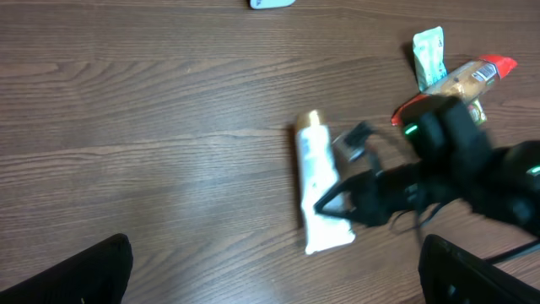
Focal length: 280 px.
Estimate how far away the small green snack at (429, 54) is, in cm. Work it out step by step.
True size ≈ 11.0 cm
Opposite edges: (427, 30), (433, 84)
Apparent size = √((433 - 427)² + (84 - 30)²) = 54 px
Depth = focal length × true size / apparent size = 280 × 11.0 / 54 = 57.0 cm
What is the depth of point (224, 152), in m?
0.435
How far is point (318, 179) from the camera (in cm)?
42.5
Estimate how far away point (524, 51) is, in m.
0.690
